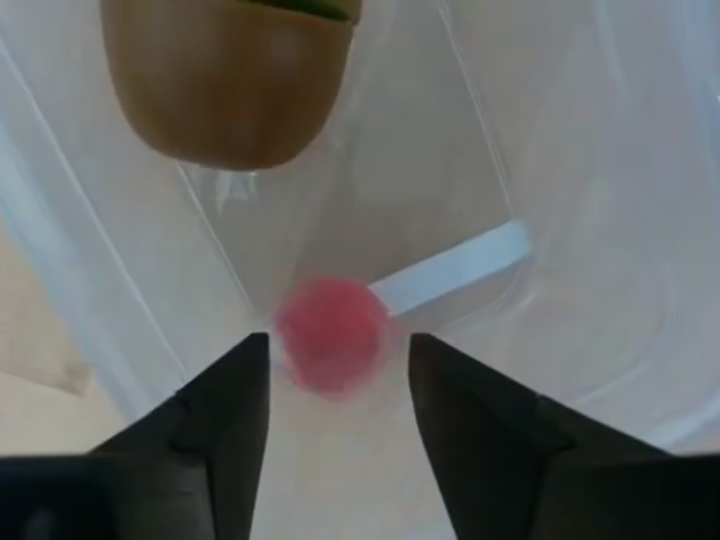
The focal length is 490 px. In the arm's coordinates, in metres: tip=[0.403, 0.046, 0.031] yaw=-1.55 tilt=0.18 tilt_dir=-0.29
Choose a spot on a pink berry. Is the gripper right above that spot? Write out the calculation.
Pink berry: at (330, 333)
Where the gripper would land: (328, 320)
Error right in the image ≈ 0.001 m
Error up in the image ≈ -0.004 m
Image right, in the arm's axes = (cos(yaw), sin(yaw)) = (cos(-1.55), sin(-1.55)) = (0.021, -1.000)
Image up, in the arm's axes = (-sin(yaw), cos(yaw)) = (1.000, 0.021)
Move = error right · image right + error up · image up = 0.001 · (0.021, -1.000) + (-0.004) · (1.000, 0.021) = (-0.004, -0.001) m
Goal = tip + move = (0.403, 0.046) + (-0.004, -0.001) = (0.399, 0.045) m
Distance to move = √((-0.004)² + (-0.001)²) = 0.004 m
Lined up (within 0.02 m)? 0.004 < 0.02, so yes
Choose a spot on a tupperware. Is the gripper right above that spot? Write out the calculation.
Tupperware: at (633, 255)
Where the gripper would land: (328, 320)
Error right in the image ≈ 0.091 m
Error up in the image ≈ 0.018 m
Image right, in the arm's axes = (cos(yaw), sin(yaw)) = (cos(-1.55), sin(-1.55)) = (0.021, -1.000)
Image up, in the arm's axes = (-sin(yaw), cos(yaw)) = (1.000, 0.021)
Move = error right · image right + error up · image up = 0.091 · (0.021, -1.000) + 0.018 · (1.000, 0.021) = (0.020, -0.091) m
Goal = tip + move = (0.403, 0.046) + (0.020, -0.091) = (0.423, -0.045) m
Distance to move = √(0.020² + (-0.091)²) = 0.093 m
Lined up (within 0.02 m)? 0.093 ≥ 0.02, so no
